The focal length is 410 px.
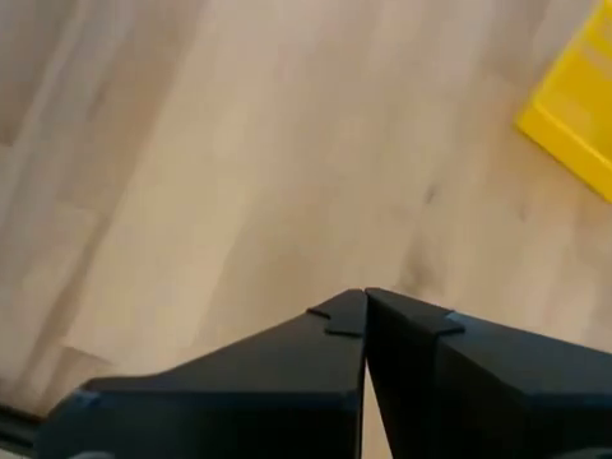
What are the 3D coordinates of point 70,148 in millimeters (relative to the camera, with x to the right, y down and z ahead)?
(-189, -65, 337)

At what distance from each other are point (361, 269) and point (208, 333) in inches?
5.52

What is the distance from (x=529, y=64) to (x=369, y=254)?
0.235m

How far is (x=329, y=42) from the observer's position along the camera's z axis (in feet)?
1.178

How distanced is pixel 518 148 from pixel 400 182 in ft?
0.389

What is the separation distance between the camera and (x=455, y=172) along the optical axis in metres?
0.369

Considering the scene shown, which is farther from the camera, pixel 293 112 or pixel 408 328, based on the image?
pixel 293 112

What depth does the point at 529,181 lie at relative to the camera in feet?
1.235

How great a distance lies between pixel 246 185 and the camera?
0.351 m

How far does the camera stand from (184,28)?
13.66 inches

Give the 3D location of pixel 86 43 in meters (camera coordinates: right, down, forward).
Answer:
(-0.178, -0.150, 0.339)

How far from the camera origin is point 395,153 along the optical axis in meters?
0.364

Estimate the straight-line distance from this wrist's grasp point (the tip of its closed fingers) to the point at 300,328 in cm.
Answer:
4.1

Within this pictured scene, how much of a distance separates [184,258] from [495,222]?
27.8cm

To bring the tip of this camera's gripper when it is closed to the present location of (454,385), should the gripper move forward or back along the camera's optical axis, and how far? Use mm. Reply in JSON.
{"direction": "back", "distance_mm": 52}

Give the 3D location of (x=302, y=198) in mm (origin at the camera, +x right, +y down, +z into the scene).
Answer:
(-3, -27, 355)

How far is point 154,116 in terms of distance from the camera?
34.4cm

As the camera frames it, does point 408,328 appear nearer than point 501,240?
Yes

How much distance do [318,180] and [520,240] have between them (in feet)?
0.648

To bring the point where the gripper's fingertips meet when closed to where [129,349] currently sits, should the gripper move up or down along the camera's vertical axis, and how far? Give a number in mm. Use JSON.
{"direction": "down", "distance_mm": 78}

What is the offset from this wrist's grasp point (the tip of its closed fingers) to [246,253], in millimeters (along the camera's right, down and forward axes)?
(-64, 0, 241)

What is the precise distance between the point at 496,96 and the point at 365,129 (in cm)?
12.9

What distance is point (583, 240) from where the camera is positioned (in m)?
0.381

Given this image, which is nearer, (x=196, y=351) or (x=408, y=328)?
(x=408, y=328)

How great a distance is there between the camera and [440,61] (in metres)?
0.369
